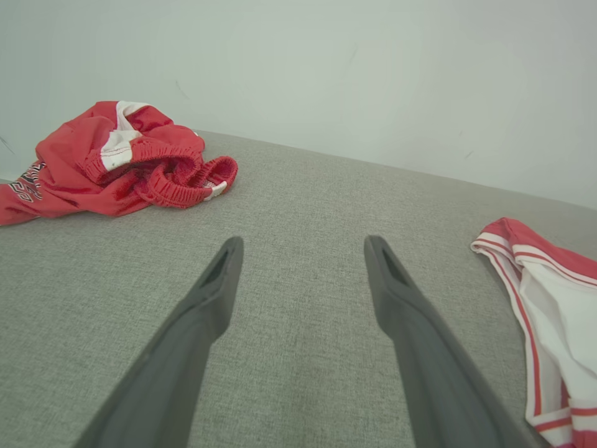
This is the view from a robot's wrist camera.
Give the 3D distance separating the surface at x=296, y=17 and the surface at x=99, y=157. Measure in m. About 0.432 m.
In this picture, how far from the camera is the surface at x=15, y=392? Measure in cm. About 14.3 cm.
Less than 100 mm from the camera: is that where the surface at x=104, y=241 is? No.
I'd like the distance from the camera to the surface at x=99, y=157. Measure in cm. About 24.9 cm.
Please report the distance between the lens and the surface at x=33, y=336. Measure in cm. About 16.7 cm.
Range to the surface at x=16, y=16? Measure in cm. About 55.8 cm.
